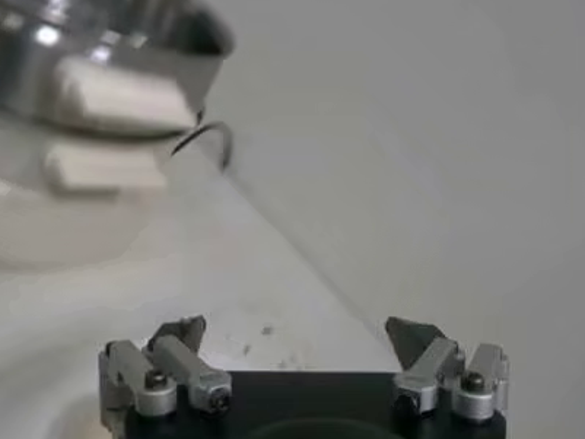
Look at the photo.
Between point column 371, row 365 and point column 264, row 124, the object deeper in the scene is point column 264, row 124.
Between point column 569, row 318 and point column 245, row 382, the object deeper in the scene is point column 569, row 318.
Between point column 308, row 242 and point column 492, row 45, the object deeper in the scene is point column 308, row 242.
